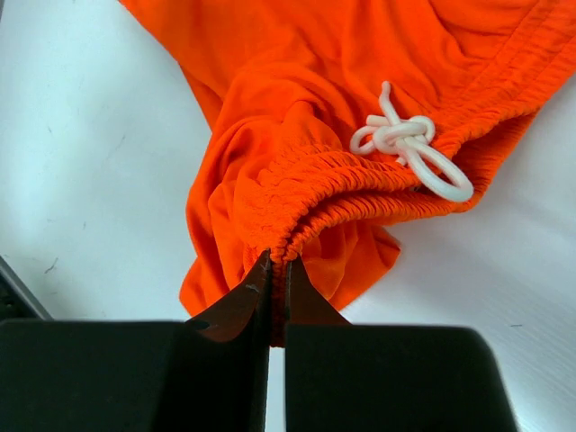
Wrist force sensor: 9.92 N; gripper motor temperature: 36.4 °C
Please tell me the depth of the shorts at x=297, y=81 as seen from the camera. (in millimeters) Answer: 285
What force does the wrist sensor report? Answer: 9.92 N
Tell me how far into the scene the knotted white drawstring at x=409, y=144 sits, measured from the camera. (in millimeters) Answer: 219
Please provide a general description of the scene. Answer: A bright orange garment with a gathered elastic edge and a white cord lies on a pale, smooth surface. The dark jaws of a gripper extend from the bottom of the view and meet at the edge of the garment.
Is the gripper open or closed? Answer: Closed on the fabric
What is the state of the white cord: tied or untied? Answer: Tied in a knot
